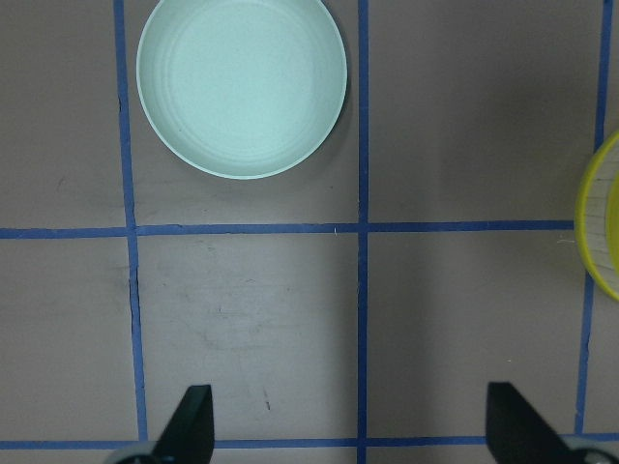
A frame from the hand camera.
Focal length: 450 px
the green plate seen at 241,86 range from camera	17.7 in
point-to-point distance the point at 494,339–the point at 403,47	12.6 in
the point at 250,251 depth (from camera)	18.5 in
